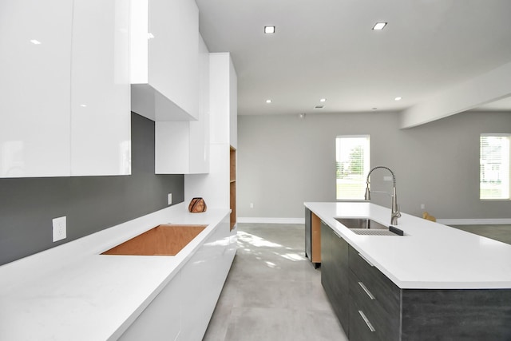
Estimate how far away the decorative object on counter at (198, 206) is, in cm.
275.2
